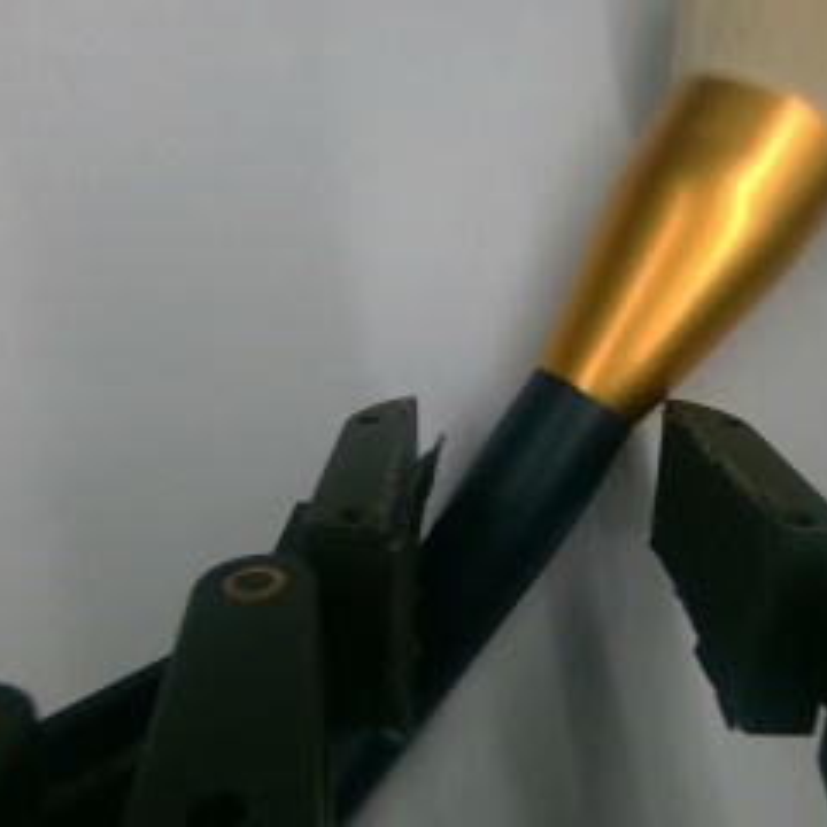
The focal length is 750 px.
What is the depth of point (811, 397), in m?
0.120
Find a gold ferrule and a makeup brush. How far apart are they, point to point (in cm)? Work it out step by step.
Gold ferrule: pixel (742, 170), depth ≈ 8.9 cm
Makeup brush: pixel (818, 77), depth ≈ 8.4 cm
Gap in the image plane ≈ 1.2 cm
Depth gap = 8.9 - 8.4 = 0.5 cm
Straight-line distance = √(gap in the image plane² + depth gap²) = √(1.2² + 0.5²) = 1.3 cm
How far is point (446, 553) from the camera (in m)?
0.092
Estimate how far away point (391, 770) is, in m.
0.114
